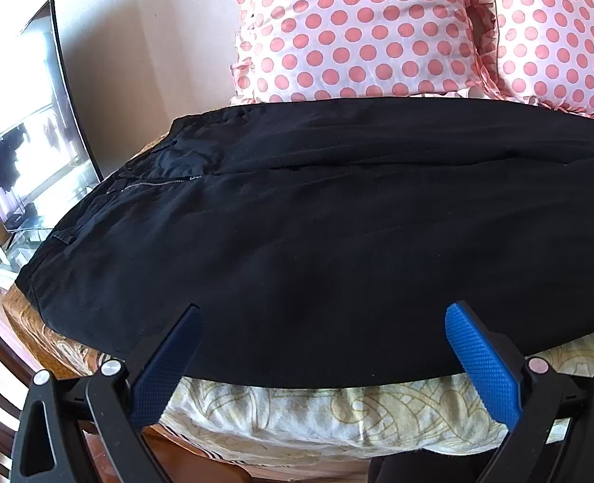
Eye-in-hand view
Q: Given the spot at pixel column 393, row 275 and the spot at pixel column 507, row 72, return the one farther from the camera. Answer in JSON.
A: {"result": "spot at pixel column 507, row 72"}
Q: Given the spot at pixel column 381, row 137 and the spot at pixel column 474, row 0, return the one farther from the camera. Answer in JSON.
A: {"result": "spot at pixel column 474, row 0"}
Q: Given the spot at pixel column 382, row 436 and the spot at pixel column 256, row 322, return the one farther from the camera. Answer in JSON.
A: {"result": "spot at pixel column 256, row 322"}
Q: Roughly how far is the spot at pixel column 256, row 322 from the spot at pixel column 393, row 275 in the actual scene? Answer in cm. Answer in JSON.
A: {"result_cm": 8.0}
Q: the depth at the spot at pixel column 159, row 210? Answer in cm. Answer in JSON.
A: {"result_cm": 26.9}
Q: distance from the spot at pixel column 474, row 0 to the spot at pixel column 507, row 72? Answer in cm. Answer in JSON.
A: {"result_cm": 16.8}
